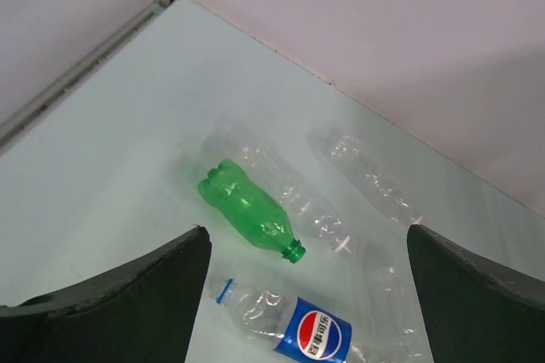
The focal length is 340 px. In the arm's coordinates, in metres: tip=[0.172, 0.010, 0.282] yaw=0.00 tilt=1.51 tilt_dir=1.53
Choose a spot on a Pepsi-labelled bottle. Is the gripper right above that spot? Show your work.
Pepsi-labelled bottle: at (282, 321)
Where the gripper would land: (178, 348)
Error right in the picture ≈ 0.096 m
Error up in the picture ≈ 0.029 m
Picture right, in the arm's axes = (cos(yaw), sin(yaw)) = (cos(0.00), sin(0.00)) = (1.000, 0.000)
Picture up, in the arm's axes = (-sin(yaw), cos(yaw)) = (0.000, 1.000)
Move = error right × picture right + error up × picture up = 0.096 × (1.000, 0.000) + 0.029 × (0.000, 1.000) = (0.096, 0.029) m
Goal = tip + move = (0.172, 0.010) + (0.096, 0.029) = (0.268, 0.039) m
Length of the move = √(0.096² + 0.029²) = 0.100 m
Lined up (within 0.02 m)? 0.100 ≥ 0.02, so no
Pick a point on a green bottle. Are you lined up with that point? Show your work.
Green bottle: at (255, 215)
Where the gripper would land: (178, 348)
Error right in the picture ≈ 0.053 m
Error up in the picture ≈ 0.150 m
Picture right, in the arm's axes = (cos(yaw), sin(yaw)) = (cos(0.00), sin(0.00)) = (1.000, 0.000)
Picture up, in the arm's axes = (-sin(yaw), cos(yaw)) = (0.000, 1.000)
Move = error right × picture right + error up × picture up = 0.053 × (1.000, 0.000) + 0.150 × (0.000, 1.000) = (0.053, 0.150) m
Goal = tip + move = (0.172, 0.010) + (0.053, 0.150) = (0.225, 0.160) m
Length of the move = √(0.053² + 0.150²) = 0.159 m
Lined up (within 0.02 m)? 0.159 ≥ 0.02, so no
